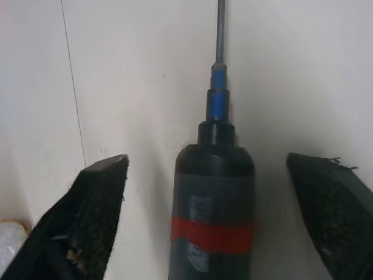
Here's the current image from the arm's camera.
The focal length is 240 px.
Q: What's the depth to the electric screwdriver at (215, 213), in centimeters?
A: Estimated at 8.5 centimeters.
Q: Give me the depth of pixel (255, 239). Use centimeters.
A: That's 9.8 centimeters.
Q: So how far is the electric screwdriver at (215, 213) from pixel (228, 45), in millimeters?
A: About 74 millimeters.
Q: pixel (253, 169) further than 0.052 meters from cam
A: Yes
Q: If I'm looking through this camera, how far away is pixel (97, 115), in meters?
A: Looks like 0.159 meters.
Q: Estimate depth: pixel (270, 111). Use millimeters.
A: The depth is 100 millimeters.
